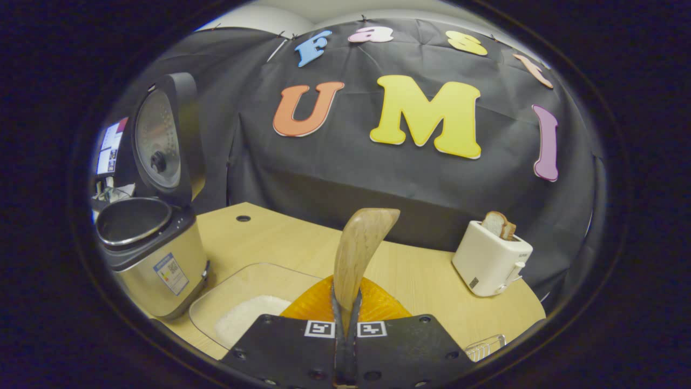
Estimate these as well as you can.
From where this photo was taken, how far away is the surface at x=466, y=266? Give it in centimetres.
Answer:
36.2
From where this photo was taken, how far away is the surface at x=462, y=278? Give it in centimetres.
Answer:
35.9
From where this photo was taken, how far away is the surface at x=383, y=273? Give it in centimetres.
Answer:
38.9
